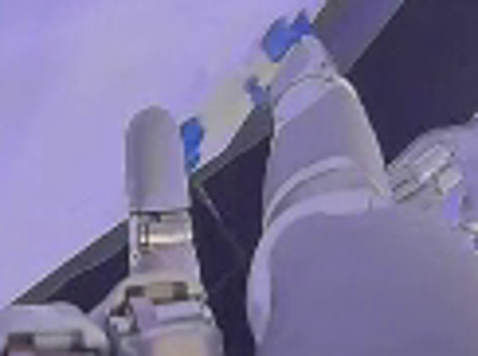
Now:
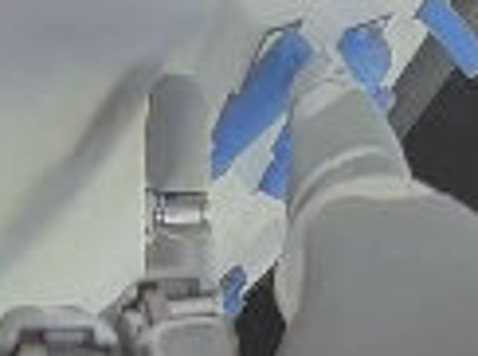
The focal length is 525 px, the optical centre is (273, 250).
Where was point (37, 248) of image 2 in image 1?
out of view
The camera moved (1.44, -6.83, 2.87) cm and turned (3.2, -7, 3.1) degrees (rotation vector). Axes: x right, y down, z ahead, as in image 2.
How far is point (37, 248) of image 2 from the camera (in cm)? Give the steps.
Match in image 1: out of view, so can't triangulate
Depth: about 13.0 cm
